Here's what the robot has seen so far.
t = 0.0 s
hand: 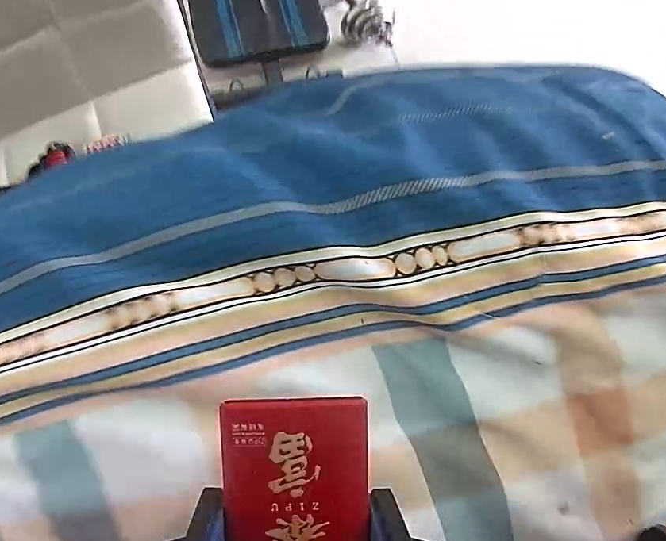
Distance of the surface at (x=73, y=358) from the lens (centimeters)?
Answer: 15.5 cm
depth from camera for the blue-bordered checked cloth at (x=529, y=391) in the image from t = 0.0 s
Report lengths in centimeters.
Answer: 17.8 cm
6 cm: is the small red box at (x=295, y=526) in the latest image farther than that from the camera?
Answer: Yes
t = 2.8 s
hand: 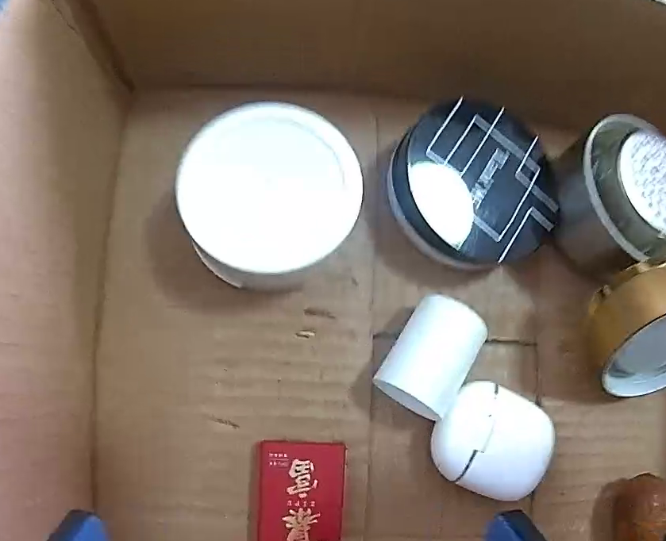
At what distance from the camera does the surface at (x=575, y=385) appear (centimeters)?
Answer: 20.8 cm
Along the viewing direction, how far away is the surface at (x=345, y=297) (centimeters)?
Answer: 20.3 cm
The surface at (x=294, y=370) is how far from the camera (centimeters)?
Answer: 19.4 cm
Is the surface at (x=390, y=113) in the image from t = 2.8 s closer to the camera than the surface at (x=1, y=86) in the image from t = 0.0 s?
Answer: Yes
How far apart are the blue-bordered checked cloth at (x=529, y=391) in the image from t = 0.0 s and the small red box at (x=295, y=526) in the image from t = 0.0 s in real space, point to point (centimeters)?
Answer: 11.9 cm
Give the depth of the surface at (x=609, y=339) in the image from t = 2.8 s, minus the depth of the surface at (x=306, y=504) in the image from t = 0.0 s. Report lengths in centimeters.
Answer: 7.9 cm
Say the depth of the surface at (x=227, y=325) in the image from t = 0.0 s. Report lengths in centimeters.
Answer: 16.7 cm
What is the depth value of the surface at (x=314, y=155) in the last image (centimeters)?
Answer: 17.4 cm
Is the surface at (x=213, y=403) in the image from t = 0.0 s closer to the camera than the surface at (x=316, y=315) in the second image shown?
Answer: Yes
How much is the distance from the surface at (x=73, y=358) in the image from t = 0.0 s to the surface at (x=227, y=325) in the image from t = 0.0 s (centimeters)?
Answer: 5.8 cm
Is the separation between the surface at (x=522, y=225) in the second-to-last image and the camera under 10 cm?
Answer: No
